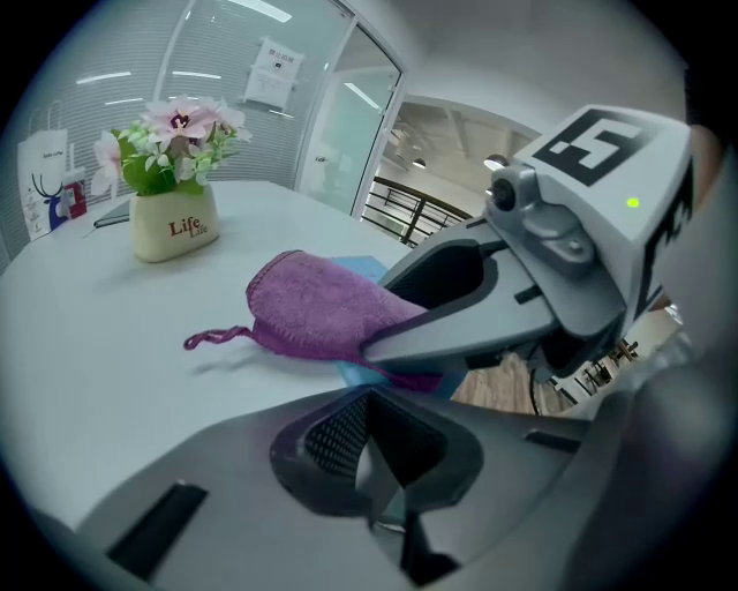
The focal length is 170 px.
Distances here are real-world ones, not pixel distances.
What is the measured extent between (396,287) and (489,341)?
76 mm

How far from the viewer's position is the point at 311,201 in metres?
0.56

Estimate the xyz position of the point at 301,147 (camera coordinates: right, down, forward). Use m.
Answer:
(-0.574, -1.313, 1.194)

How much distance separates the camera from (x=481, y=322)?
0.276 ft

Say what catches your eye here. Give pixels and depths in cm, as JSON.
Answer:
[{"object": "cloth", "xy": [317, 308], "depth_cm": 11.1}, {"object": "notebook", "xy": [367, 269], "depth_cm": 24.1}]

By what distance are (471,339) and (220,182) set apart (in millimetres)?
940

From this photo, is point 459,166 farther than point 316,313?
Yes

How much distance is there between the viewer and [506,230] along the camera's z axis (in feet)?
0.32

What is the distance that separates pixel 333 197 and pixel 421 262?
2.41 m

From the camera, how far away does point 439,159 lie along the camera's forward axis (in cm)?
299.3

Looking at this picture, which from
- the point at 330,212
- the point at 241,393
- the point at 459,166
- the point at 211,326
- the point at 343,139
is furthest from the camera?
the point at 459,166

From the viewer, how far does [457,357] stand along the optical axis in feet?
0.29

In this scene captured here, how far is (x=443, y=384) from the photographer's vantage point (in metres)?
0.13

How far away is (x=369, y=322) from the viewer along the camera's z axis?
115 millimetres

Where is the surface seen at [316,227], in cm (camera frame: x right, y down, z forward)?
(-10.6, -14.4, 34.3)

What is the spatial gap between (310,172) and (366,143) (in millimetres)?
818

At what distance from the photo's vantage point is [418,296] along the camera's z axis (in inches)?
5.54

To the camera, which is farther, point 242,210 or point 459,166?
point 459,166
